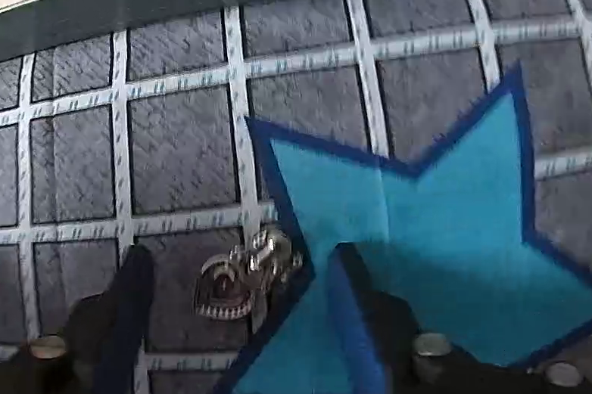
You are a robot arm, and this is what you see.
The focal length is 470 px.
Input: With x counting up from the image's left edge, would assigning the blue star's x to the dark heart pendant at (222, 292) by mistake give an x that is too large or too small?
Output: Too large.
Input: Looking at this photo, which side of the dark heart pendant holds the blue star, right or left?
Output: Right.
